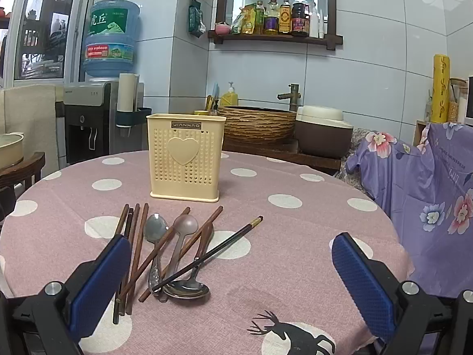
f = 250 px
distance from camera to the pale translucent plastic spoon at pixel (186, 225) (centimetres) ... 34.8
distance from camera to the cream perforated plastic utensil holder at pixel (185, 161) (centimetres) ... 44.5
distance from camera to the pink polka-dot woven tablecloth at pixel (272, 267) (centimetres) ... 28.8
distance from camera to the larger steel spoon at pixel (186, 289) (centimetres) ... 22.2
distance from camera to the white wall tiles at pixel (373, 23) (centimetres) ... 107.0
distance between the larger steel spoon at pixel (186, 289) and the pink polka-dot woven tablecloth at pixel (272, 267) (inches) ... 4.5
